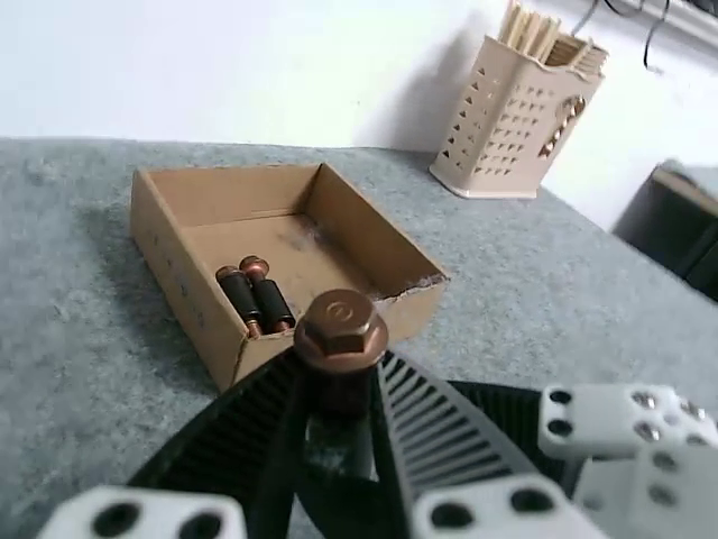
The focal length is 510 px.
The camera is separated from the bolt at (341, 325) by 11.4 centimeters.
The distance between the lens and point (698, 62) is 95.7 centimeters.
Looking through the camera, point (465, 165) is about 59.8 centimeters away.
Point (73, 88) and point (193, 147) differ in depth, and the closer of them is point (73, 88).
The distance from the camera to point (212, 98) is 49.0 centimeters.
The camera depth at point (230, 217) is 39.3 centimeters.
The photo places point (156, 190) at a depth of 31.9 centimeters.
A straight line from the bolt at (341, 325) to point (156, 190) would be 24.7 centimeters long.
